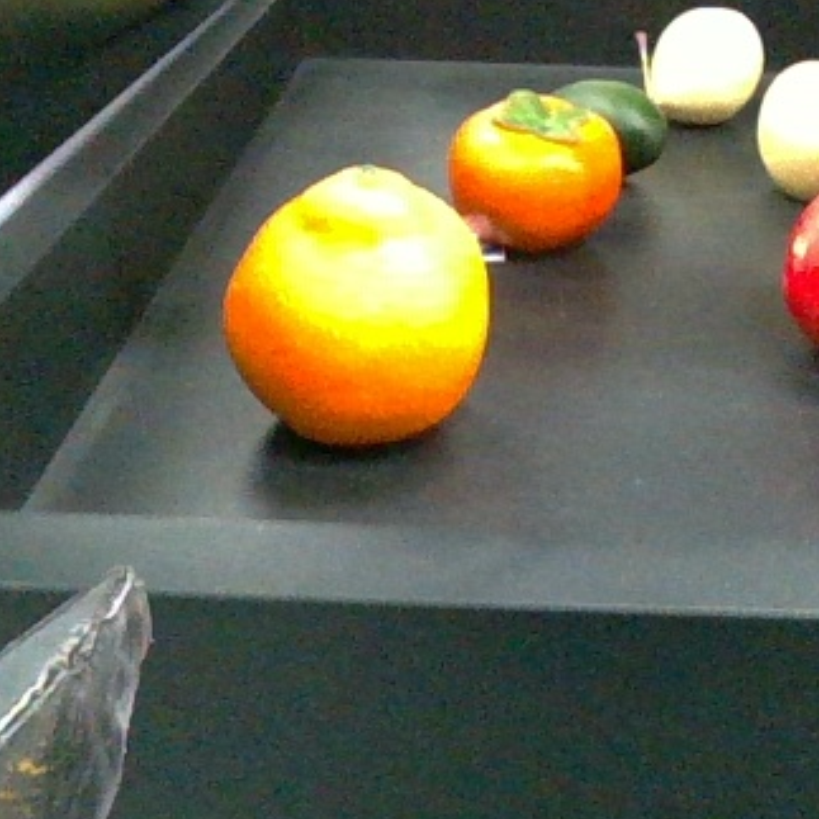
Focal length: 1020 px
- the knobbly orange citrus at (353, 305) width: 9.0 cm
